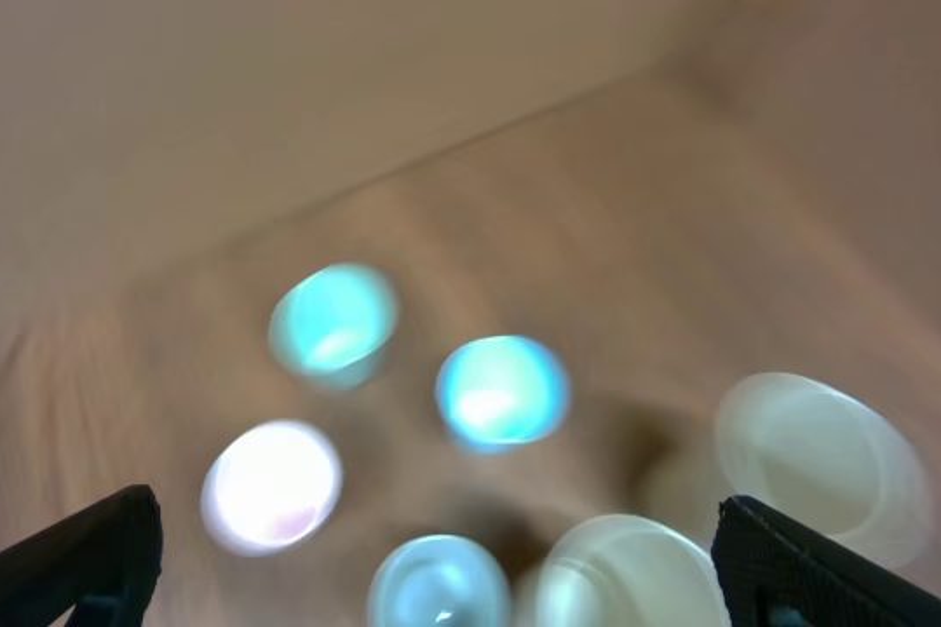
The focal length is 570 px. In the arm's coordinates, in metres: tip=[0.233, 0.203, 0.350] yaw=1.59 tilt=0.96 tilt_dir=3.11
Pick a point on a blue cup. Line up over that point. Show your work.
Blue cup: at (438, 584)
Going straight down, the gripper lands at: (408, 594)
Error right in the image ~ 0.020 m
Error up in the image ~ 0.006 m
Image right, in the arm's axes = (cos(yaw), sin(yaw)) = (cos(1.59), sin(1.59)) = (-0.019, 1.000)
Image up, in the arm's axes = (-sin(yaw), cos(yaw)) = (-1.000, -0.019)
Move = error right * image right + error up * image up = 0.020 * (-0.019, 1.000) + 0.006 * (-1.000, -0.019) = (-0.006, 0.020) m
Target = tip + move = (0.233, 0.203) + (-0.006, 0.020) = (0.227, 0.223) m
Distance to move = sqrt((-0.006)**2 + 0.020**2) = 0.021 m
Already lined up (within 0.02 m)? 0.021 >= 0.02, so no
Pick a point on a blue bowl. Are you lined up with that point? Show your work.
Blue bowl: at (500, 380)
Going straight down, the gripper lands at: (408, 594)
Error right in the image ~ 0.064 m
Error up in the image ~ 0.141 m
Image right, in the arm's axes = (cos(yaw), sin(yaw)) = (cos(1.59), sin(1.59)) = (-0.019, 1.000)
Image up, in the arm's axes = (-sin(yaw), cos(yaw)) = (-1.000, -0.019)
Move = error right * image right + error up * image up = 0.064 * (-0.019, 1.000) + 0.141 * (-1.000, -0.019) = (-0.142, 0.061) m
Target = tip + move = (0.233, 0.203) + (-0.142, 0.061) = (0.091, 0.264) m
Distance to move = sqrt((-0.142)**2 + 0.061**2) = 0.155 m
Lined up (within 0.02 m)? 0.155 >= 0.02, so no
